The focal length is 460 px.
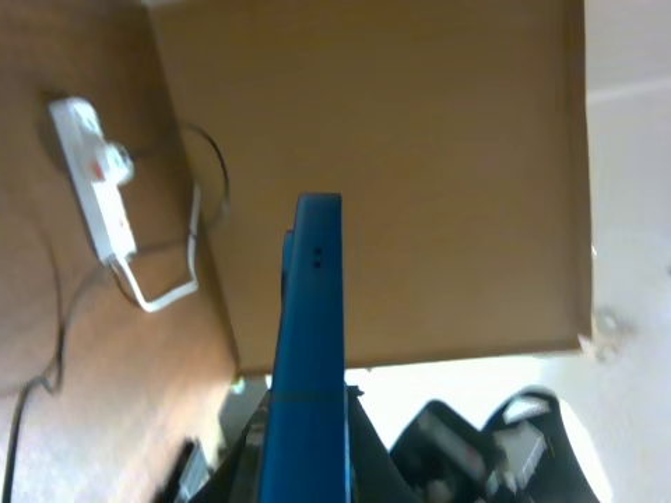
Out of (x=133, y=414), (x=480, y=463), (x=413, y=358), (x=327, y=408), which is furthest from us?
(x=413, y=358)

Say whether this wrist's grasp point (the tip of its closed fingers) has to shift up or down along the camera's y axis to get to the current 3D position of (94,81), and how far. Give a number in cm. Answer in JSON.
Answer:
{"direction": "up", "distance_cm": 27.8}

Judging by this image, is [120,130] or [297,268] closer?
[297,268]

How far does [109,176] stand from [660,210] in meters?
2.368

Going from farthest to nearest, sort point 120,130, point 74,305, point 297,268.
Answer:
point 120,130 > point 74,305 > point 297,268

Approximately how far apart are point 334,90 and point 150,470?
0.722 m

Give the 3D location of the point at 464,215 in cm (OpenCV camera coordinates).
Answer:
(26.2, -7.2, 93.2)

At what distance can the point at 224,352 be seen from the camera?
99.8 centimetres

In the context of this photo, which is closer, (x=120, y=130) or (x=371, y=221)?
(x=120, y=130)

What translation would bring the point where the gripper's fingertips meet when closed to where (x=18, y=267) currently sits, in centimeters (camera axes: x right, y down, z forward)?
(-31.5, -1.8, 34.9)

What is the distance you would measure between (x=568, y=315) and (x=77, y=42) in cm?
101.6

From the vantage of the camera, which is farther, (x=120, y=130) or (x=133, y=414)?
(x=120, y=130)

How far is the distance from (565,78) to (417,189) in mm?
333

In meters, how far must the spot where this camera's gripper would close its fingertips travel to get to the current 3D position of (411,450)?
0.128

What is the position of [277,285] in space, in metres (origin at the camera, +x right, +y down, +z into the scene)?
(-0.132, 0.077, 1.024)

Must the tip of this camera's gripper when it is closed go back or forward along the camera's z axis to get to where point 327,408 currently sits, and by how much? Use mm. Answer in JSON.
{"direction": "back", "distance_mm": 22}

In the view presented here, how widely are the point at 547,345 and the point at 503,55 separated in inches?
23.93

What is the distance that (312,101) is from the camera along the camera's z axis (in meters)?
0.896

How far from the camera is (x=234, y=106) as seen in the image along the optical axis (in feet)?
3.003

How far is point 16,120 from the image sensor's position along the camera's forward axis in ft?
1.542

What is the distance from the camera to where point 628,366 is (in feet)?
7.913

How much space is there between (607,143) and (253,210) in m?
1.760

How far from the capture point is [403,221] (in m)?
0.946

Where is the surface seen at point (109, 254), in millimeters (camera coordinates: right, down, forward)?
(-297, 5, 585)

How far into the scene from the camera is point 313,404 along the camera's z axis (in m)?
0.074

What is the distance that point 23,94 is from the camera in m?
0.488

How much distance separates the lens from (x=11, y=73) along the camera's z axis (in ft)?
1.563
